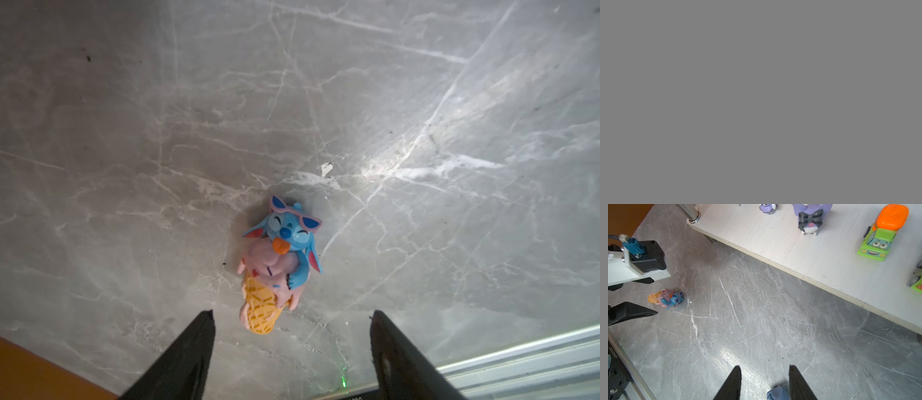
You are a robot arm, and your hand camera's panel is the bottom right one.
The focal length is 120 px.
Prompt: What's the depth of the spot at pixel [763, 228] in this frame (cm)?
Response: Roughly 22.2 centimetres.

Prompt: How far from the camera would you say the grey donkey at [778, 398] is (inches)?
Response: 7.4 inches or so.

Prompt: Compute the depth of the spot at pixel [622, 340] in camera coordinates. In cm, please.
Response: Somewhere near 34.0 centimetres.

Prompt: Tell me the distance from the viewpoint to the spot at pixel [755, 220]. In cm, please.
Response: 23.1 centimetres from the camera.

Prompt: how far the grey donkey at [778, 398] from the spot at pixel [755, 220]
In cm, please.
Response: Around 28.4 centimetres, point to point.

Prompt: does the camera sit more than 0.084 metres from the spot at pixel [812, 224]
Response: Yes

